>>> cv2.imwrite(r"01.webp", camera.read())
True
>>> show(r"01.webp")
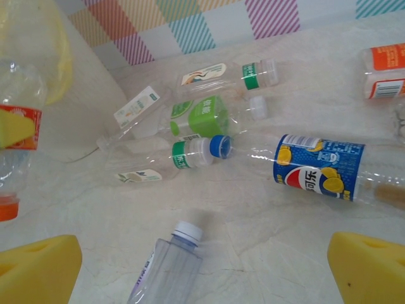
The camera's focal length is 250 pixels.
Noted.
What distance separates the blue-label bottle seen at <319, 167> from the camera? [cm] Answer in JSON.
{"value_cm": 23.5}
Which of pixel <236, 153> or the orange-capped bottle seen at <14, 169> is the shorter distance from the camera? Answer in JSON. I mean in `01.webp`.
{"value": "orange-capped bottle seen at <14, 169>"}
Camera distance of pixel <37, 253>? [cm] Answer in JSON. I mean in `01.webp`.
{"value_cm": 7.5}
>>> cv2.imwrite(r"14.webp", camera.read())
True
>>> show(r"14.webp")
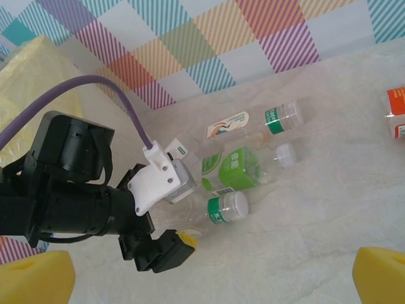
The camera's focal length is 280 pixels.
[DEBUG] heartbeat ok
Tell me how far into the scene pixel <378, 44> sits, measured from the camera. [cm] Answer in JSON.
{"value_cm": 45.5}
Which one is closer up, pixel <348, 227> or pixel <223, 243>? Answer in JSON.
{"value": "pixel <348, 227>"}
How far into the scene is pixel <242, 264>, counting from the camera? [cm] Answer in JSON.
{"value_cm": 37.6}
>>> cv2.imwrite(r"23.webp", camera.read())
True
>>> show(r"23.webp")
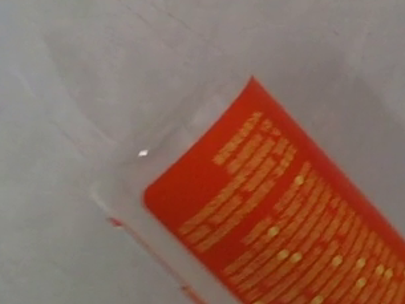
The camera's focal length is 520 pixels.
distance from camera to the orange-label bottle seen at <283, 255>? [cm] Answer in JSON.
{"value_cm": 13.2}
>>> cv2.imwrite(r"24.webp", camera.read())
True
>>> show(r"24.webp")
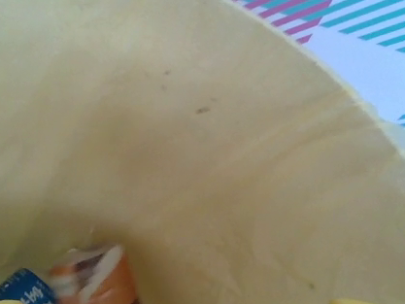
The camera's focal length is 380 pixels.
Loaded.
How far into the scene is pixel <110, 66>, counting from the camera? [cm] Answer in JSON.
{"value_cm": 18.9}
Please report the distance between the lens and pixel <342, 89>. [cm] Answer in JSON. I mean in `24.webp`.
{"value_cm": 13.4}
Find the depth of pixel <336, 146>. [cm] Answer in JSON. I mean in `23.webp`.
{"value_cm": 20.1}
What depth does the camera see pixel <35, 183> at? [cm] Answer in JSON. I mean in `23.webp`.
{"value_cm": 18.2}
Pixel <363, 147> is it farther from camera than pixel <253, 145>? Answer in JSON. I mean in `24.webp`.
{"value": false}
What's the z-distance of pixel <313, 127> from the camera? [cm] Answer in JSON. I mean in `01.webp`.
{"value_cm": 32.9}
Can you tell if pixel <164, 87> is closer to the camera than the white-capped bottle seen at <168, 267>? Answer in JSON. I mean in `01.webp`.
{"value": false}
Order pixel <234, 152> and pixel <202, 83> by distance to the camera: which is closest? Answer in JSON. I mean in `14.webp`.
{"value": "pixel <234, 152>"}
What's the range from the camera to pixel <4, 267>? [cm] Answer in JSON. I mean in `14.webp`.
{"value_cm": 7.9}
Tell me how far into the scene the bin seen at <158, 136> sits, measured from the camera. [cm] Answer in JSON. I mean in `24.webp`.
{"value_cm": 20.8}
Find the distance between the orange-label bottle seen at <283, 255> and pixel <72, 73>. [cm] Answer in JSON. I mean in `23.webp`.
{"value_cm": 10.1}
